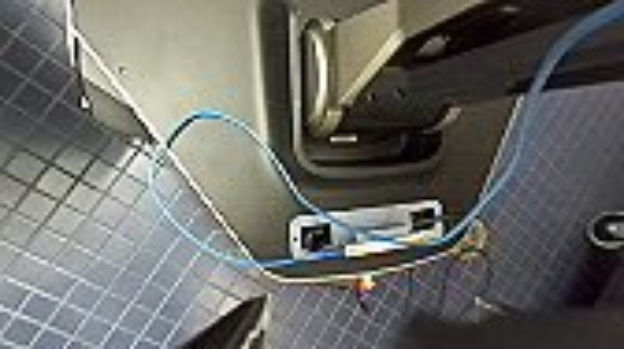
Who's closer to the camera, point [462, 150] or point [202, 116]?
point [202, 116]
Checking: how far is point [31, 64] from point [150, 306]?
49.1 cm
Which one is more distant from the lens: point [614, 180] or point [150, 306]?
point [614, 180]
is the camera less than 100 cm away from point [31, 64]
yes
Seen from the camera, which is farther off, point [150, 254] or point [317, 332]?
point [317, 332]
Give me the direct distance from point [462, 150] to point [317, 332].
56.4 cm
